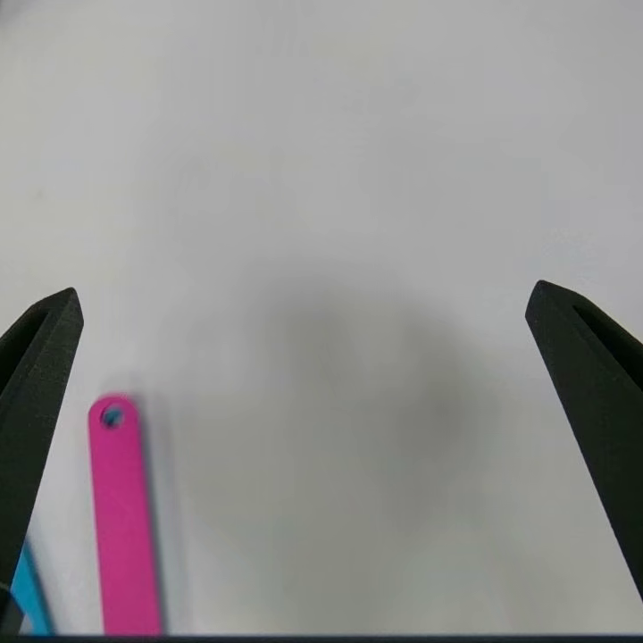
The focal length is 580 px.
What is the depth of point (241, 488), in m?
0.237
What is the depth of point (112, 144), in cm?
29.7
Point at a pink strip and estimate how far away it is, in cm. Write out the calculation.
Pixel: (130, 601)
Endpoints: (96, 518), (149, 513)
Apparent size = √((149 - 96)² + (518 - 513)²) = 53 px
Physical size ≈ 2.0 cm
Depth = focal length · physical size / apparent size = 580 · 2.0 / 53 = 21.9 cm
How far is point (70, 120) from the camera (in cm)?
30.2
